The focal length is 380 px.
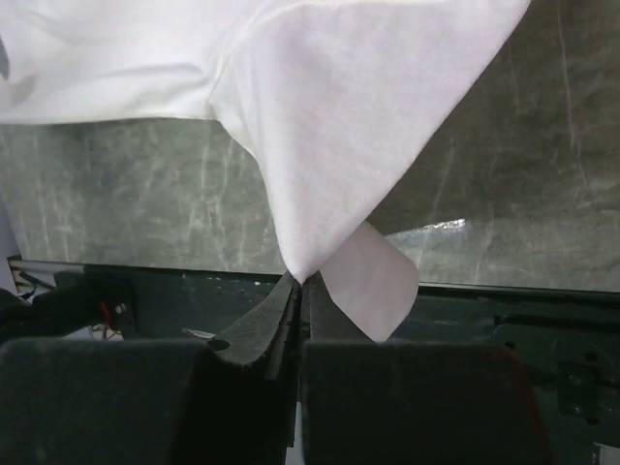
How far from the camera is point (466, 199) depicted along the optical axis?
9.07 inches

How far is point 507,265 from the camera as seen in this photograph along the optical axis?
0.747ft

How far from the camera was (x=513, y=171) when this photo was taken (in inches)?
8.37

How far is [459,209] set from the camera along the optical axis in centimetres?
23.4

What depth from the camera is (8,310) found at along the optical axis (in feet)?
1.35

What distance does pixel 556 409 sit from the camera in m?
0.22

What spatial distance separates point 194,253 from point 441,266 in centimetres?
24.8

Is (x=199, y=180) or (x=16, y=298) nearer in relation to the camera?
(x=199, y=180)

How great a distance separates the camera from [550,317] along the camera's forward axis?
22.1 centimetres

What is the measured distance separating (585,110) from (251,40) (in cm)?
21.8

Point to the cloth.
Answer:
[339, 126]

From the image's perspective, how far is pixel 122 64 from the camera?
1.178 feet

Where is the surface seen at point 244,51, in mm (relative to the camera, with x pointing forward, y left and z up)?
(282, 55, 133)

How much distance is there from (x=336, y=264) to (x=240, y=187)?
19.2 cm

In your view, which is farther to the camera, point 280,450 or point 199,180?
point 199,180

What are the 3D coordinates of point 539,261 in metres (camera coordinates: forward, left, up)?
(0.217, -0.127, -0.018)

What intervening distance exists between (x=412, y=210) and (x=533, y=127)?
0.08 meters

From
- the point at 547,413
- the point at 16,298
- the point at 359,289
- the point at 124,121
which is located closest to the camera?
the point at 359,289
